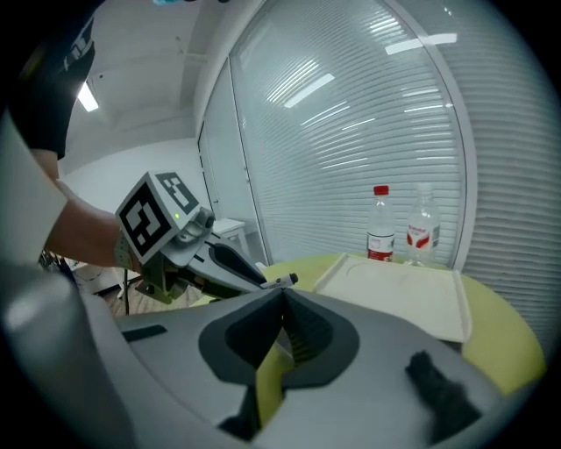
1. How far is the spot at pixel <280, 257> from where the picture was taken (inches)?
40.8 inches
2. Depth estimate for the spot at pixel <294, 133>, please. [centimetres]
56.7 centimetres
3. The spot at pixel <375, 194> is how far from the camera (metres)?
0.255 metres
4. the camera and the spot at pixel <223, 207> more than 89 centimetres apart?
yes
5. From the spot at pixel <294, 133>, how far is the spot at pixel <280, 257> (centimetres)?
85.1 centimetres
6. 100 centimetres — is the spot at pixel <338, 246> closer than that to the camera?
yes
